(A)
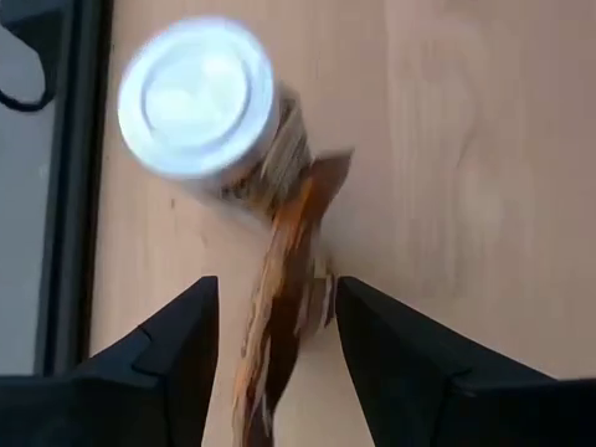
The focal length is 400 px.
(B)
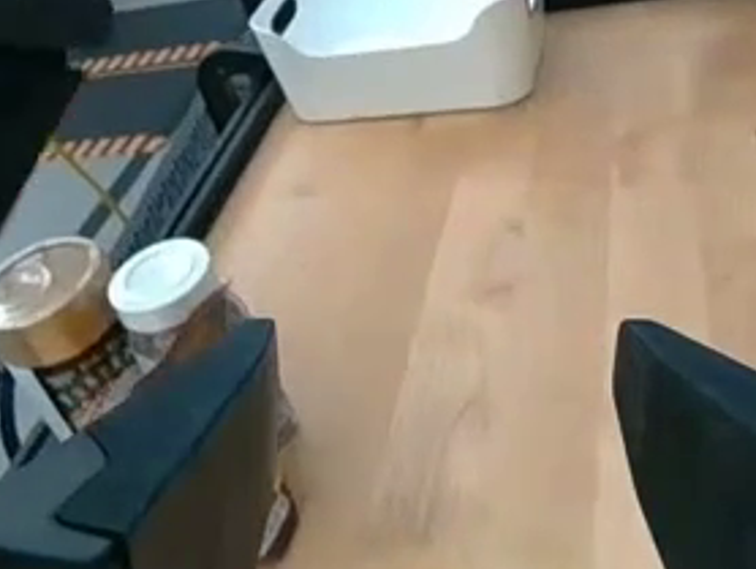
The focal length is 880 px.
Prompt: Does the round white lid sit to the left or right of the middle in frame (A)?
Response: Left.

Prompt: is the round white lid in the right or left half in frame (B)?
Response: Left.

